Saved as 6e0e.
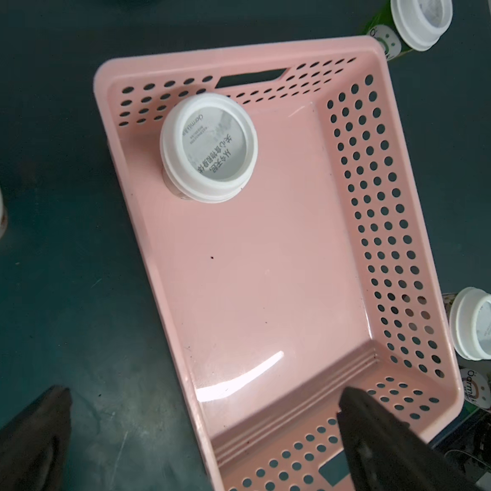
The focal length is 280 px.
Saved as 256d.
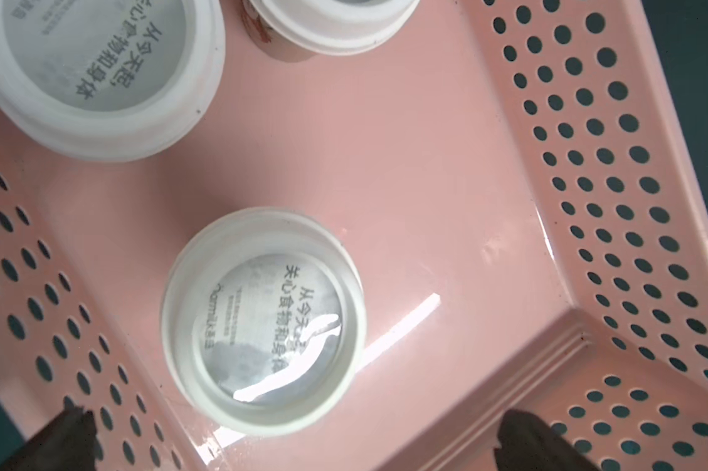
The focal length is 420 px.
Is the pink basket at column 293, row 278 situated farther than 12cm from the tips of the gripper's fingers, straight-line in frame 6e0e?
Yes.

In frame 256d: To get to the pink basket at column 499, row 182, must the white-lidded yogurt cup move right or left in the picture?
Right.

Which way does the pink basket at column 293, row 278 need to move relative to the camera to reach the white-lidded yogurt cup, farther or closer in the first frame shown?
Closer.

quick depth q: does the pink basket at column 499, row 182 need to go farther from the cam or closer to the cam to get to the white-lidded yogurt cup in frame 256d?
Closer.

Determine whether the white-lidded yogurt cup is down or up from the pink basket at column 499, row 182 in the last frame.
Up.

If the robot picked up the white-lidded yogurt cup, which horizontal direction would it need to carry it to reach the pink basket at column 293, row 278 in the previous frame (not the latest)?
Right.

